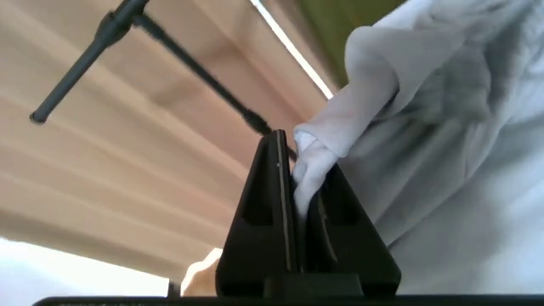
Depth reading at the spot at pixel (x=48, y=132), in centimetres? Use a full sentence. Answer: Relative to the camera, the spot at pixel (x=48, y=132) sits at a depth of 83.7 centimetres.
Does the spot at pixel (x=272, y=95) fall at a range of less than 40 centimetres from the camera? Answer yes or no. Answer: No
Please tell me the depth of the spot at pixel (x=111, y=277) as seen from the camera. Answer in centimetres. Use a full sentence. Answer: The spot at pixel (x=111, y=277) appears at a camera distance of 135.8 centimetres.
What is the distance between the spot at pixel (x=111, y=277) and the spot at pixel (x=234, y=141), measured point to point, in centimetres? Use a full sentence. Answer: As the crow flies, the spot at pixel (x=111, y=277) to the spot at pixel (x=234, y=141) is 102.2 centimetres.
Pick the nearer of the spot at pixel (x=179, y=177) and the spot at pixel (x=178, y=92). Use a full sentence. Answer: In the depth comparison of the spot at pixel (x=179, y=177) and the spot at pixel (x=178, y=92), the closer one is the spot at pixel (x=178, y=92).
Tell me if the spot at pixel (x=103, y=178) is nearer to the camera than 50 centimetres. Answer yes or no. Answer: No
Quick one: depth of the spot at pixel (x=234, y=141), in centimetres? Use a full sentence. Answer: The camera sees the spot at pixel (x=234, y=141) at a depth of 94.4 centimetres.
